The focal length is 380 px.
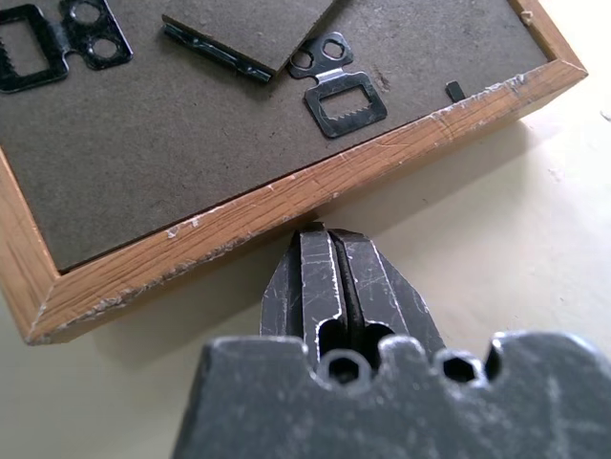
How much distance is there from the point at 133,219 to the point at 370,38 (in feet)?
0.270

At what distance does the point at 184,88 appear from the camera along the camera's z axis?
0.093 m

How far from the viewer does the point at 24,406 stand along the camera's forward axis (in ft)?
0.295

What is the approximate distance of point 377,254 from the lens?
0.087 metres

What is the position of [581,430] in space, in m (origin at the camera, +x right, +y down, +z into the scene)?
(0.030, 0.021, 0.040)

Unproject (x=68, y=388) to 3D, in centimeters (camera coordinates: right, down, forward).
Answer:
(-5.8, 4.0, 9.3)

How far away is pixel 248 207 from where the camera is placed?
0.086 metres

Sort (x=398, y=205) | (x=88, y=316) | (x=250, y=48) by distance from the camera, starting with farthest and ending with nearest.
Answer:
(x=398, y=205) > (x=250, y=48) > (x=88, y=316)

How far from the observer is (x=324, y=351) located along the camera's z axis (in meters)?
0.064

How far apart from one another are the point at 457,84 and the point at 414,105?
17 mm

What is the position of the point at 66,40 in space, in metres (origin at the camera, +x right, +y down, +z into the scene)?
(-0.057, -0.046, 0.090)

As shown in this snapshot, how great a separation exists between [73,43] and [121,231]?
50 millimetres

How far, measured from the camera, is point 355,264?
0.083 meters

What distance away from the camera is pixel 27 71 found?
86mm

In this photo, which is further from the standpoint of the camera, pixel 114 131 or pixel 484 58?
pixel 484 58

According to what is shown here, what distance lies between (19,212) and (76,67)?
0.038 metres

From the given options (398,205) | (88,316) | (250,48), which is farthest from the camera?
(398,205)

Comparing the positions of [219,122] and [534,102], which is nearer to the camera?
[219,122]

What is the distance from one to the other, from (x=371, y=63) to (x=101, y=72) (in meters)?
0.071

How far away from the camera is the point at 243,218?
85mm

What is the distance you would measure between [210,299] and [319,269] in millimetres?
40

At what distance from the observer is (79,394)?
0.092 metres

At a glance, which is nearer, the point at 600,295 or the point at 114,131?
the point at 114,131
